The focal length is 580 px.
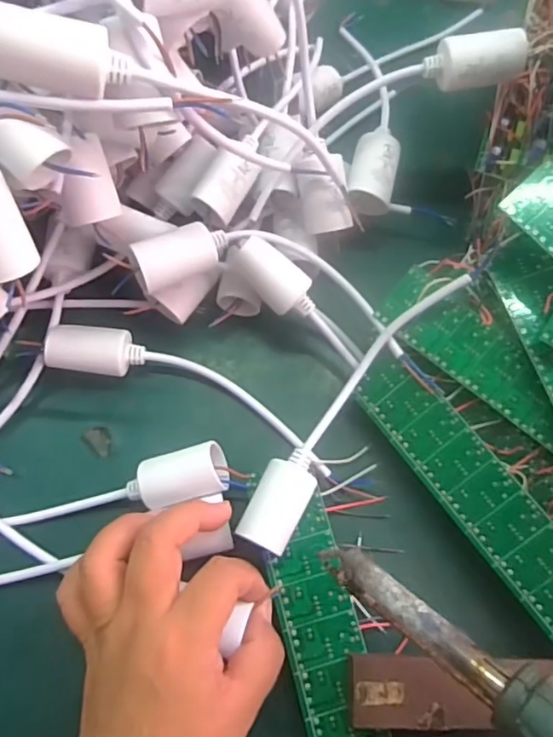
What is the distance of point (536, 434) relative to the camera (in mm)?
297

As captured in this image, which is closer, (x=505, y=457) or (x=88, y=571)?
(x=88, y=571)

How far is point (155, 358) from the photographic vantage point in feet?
1.149

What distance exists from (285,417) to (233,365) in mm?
46

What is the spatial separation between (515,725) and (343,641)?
10.4cm

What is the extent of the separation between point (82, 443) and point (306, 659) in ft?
0.566

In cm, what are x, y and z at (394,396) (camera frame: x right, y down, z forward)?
(6.7, 1.6, 32.4)

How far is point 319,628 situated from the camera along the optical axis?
0.300 metres

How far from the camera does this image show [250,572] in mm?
285

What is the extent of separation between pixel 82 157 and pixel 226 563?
0.696 feet

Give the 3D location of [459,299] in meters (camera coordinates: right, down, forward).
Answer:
(0.102, -0.038, 0.316)

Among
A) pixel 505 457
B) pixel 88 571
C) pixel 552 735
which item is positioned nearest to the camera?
pixel 552 735

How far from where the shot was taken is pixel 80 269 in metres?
0.360

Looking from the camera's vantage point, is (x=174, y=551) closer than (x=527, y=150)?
Yes

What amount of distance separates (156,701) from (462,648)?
127mm

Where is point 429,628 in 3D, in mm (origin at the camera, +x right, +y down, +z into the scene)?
(64, 108, 240)

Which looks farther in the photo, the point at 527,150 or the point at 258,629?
the point at 527,150

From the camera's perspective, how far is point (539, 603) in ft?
0.944

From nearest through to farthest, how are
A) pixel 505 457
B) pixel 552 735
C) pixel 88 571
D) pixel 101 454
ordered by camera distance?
pixel 552 735 → pixel 88 571 → pixel 505 457 → pixel 101 454

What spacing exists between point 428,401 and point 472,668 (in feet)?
0.441

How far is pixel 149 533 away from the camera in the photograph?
10.66 inches

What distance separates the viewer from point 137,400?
353mm

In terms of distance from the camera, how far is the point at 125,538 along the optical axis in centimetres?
27.7
